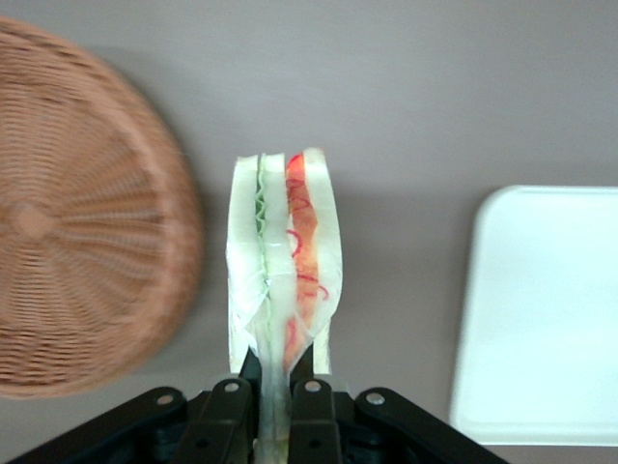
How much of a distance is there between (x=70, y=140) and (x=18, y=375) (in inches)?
8.08

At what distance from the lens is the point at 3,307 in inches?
13.25

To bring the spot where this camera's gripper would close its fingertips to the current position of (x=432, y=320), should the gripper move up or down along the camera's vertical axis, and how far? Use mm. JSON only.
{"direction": "down", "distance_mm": 28}

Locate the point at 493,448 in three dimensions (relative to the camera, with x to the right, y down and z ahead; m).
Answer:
(0.194, 0.224, 0.395)

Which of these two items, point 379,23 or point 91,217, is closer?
point 379,23

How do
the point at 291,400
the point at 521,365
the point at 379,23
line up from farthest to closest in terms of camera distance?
the point at 521,365 → the point at 379,23 → the point at 291,400

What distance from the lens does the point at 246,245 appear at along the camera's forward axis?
0.508ft

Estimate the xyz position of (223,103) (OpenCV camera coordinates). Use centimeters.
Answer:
(-7.3, -11.0, 30.9)

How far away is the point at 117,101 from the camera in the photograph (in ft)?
0.845

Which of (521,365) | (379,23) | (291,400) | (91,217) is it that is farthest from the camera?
(521,365)

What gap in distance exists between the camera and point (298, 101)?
1.016ft

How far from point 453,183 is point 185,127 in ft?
0.768

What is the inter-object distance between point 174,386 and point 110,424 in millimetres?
307

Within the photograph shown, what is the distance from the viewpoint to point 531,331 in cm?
36.1

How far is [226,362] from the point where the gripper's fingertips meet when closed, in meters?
0.229

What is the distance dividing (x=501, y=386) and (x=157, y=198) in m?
0.374

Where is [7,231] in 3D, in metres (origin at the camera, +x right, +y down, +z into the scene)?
(-0.262, -0.005, 0.321)

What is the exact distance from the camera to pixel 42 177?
30.9 cm

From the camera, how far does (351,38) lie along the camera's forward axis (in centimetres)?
29.8

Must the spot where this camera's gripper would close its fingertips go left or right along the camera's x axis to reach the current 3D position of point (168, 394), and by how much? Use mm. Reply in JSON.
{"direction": "left", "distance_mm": 31}

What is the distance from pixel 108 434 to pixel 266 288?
0.224 feet

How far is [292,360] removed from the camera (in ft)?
0.442

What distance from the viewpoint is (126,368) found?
12.06 inches

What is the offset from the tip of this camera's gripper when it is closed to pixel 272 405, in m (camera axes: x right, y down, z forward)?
(-0.001, 0.005, -0.036)

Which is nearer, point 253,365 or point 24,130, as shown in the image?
point 253,365

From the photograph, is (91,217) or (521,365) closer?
(91,217)

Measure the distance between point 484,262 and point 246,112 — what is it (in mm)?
250
